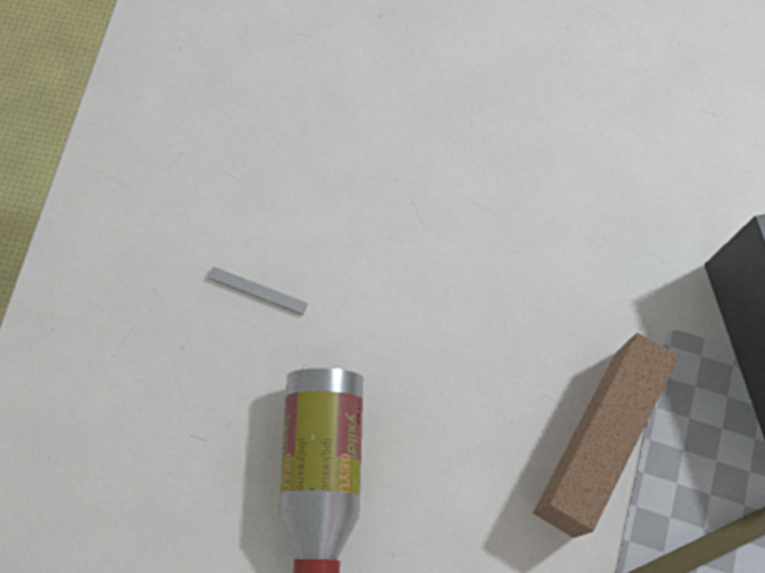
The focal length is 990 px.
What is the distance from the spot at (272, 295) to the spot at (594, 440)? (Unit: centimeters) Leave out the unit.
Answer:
24.6
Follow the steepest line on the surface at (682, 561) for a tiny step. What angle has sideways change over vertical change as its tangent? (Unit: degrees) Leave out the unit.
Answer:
90
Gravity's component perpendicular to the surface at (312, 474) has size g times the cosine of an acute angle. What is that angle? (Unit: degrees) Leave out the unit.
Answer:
10
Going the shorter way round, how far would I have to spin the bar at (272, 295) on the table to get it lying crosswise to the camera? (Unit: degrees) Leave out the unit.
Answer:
21
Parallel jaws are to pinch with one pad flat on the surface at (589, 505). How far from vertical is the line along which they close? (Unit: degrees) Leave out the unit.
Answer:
0
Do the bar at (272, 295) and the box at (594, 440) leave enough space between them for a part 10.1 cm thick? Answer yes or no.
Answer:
yes
